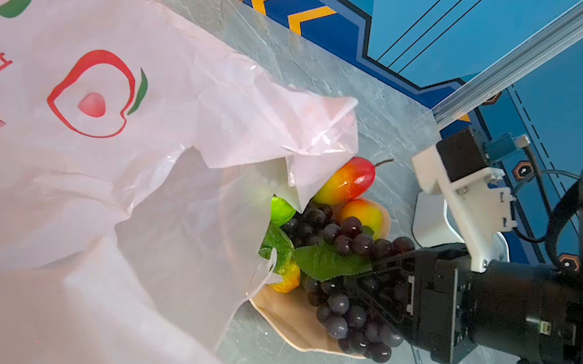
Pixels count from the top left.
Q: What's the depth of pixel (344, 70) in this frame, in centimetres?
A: 73.5 centimetres
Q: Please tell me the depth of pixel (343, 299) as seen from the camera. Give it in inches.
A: 12.2 inches
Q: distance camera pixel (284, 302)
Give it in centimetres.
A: 35.2 centimetres
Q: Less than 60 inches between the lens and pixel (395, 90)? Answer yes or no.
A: yes
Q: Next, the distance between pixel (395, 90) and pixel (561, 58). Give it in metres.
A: 0.326 metres
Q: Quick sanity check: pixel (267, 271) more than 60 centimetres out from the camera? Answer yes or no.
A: no
